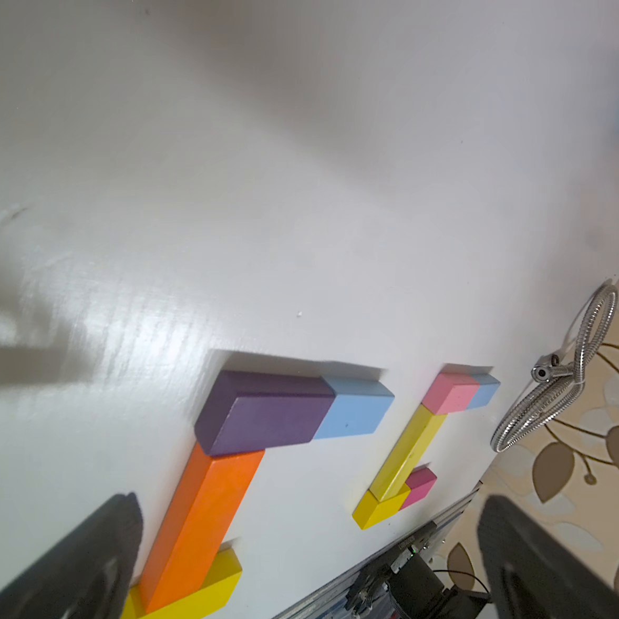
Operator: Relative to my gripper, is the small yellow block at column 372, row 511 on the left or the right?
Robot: right
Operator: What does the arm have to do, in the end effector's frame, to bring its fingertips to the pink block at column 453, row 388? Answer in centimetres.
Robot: right 11.1; down 8.4; forward 15.8
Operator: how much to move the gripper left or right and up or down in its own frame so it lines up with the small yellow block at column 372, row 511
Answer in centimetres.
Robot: right 5.3; down 19.0
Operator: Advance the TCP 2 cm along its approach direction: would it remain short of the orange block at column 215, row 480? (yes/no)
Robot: yes
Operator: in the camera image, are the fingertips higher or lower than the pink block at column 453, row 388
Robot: lower
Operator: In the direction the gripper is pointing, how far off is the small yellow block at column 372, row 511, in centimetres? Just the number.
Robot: 13.6
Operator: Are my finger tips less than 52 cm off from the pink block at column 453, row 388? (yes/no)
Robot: yes
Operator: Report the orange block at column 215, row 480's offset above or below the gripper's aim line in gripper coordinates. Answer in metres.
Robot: down 0.038
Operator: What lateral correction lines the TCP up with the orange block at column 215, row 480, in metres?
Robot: left 0.041
